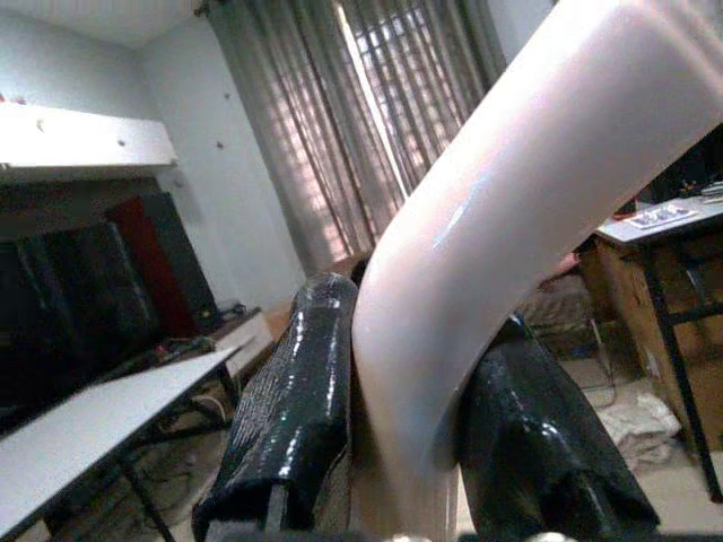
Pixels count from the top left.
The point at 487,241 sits 6 centimetres from the camera.
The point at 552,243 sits 6 centimetres from the camera.
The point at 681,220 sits 90 centimetres from the camera.
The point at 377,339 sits 7 centimetres from the camera.
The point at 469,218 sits 6 centimetres from the camera.
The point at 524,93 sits 6 centimetres from the camera.
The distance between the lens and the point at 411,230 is 7 centimetres.
